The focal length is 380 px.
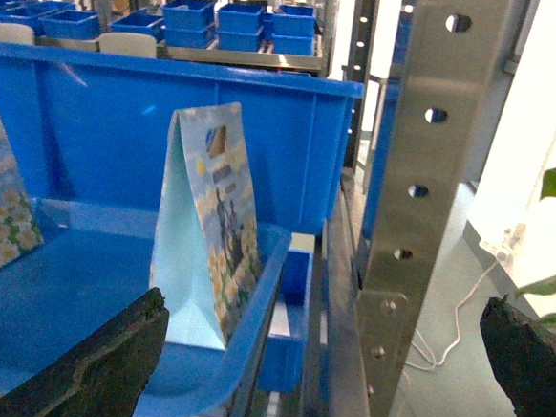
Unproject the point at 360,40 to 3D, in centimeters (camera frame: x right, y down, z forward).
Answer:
(17.3, -35.1, 80.2)

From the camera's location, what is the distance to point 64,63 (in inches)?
15.52

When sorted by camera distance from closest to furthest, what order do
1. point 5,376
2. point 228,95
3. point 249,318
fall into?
1. point 5,376
2. point 249,318
3. point 228,95

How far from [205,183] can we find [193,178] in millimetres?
19

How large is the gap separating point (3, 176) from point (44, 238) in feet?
0.262

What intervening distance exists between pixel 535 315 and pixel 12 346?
5.306ft

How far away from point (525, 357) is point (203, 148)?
0.678 ft

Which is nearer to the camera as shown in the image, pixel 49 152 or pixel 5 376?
pixel 5 376

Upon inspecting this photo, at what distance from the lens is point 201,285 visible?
25.6cm

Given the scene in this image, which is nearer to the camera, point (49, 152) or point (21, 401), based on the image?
point (21, 401)

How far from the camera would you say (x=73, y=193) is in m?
0.451

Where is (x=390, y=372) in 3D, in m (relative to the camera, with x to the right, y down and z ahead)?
(0.096, 0.141, 0.322)

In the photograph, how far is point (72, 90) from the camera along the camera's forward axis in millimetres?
408

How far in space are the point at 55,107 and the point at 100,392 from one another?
16.78 inches

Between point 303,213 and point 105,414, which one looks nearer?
point 105,414

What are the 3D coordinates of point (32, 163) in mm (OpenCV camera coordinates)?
(-278, -52, 444)

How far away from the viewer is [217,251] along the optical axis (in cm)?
26.2

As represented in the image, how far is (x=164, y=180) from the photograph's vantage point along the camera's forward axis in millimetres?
223

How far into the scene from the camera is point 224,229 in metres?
0.278

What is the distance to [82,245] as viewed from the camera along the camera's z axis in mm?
398

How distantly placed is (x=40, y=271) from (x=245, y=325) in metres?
0.217

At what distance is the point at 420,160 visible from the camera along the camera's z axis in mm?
236

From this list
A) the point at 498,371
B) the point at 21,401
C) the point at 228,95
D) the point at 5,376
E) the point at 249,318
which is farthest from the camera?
the point at 228,95
